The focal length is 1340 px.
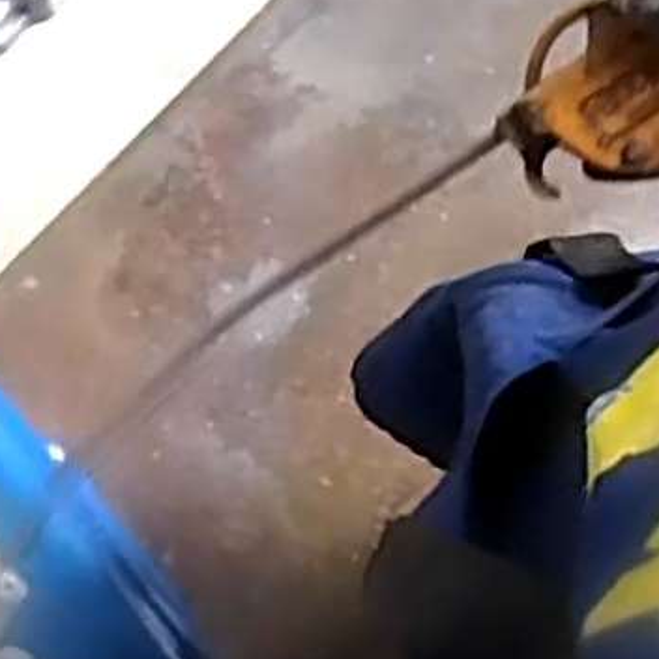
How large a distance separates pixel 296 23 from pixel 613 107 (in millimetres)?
579

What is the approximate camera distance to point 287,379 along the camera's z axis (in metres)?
0.90

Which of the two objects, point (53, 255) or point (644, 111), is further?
point (53, 255)

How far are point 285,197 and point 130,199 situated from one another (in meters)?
0.11

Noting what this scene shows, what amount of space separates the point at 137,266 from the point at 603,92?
21.63 inches

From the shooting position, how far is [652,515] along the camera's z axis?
0.26 metres

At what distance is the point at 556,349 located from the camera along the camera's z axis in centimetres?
37.8

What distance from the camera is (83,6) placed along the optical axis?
0.94m

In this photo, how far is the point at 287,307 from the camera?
908mm

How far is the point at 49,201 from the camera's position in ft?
3.02

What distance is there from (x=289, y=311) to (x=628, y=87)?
1.688ft

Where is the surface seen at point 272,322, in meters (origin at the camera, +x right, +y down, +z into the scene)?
(-0.039, -0.004, 0.906)

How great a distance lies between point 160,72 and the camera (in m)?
0.94

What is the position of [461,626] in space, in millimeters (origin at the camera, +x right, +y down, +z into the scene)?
(36, 81, 367)

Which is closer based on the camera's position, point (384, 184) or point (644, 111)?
point (644, 111)

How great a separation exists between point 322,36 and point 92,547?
453mm

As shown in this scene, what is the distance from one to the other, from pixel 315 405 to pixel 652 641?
2.217 ft

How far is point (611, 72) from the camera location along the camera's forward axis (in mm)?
407

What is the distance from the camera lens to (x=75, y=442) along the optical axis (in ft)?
2.92

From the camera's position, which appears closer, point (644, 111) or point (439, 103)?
point (644, 111)

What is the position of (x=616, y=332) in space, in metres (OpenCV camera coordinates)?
(0.079, 0.001, 0.373)
